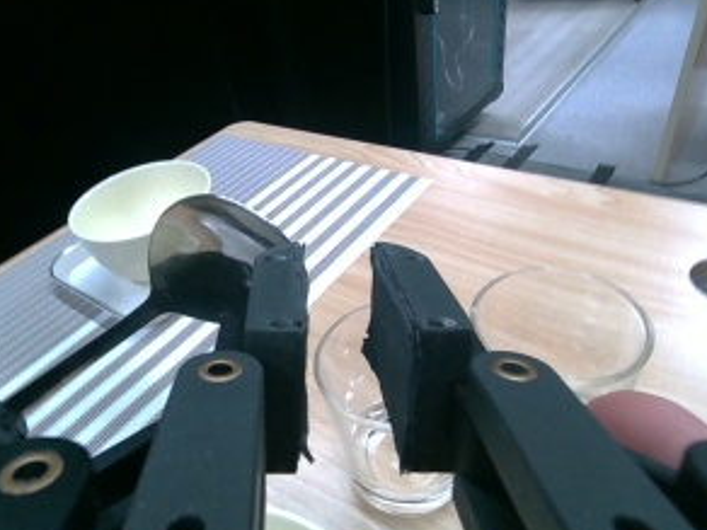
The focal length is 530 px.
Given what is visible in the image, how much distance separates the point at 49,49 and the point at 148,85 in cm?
24.7

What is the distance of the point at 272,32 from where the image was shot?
1363mm

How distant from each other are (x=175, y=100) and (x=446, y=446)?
4.435ft

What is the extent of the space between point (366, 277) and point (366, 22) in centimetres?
109.5

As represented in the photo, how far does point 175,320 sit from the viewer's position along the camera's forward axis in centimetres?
39.8

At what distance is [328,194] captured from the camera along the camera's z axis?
51.5cm

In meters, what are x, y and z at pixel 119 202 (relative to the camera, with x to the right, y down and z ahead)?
(-0.213, -0.058, 0.457)

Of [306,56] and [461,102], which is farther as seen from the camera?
[461,102]

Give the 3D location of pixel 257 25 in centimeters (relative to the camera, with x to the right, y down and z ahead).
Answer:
(-25.3, -63.2, 135.3)

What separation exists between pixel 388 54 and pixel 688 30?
1767mm

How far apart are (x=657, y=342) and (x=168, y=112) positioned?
1210 mm

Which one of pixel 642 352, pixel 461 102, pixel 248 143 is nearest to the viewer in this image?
pixel 642 352

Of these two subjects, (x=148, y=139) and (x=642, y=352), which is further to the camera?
(x=148, y=139)

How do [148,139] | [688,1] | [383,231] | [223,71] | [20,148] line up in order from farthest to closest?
[688,1], [223,71], [148,139], [20,148], [383,231]

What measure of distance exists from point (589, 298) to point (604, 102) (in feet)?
6.682

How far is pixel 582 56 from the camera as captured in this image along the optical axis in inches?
94.36

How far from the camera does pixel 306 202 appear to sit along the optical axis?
509 mm

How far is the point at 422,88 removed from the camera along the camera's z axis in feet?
5.018

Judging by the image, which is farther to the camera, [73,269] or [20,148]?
[20,148]

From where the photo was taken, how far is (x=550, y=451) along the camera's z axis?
5.8cm

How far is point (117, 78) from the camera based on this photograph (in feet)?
3.691

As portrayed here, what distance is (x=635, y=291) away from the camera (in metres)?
0.371

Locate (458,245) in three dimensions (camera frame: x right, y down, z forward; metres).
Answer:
(0.082, -0.016, 0.430)
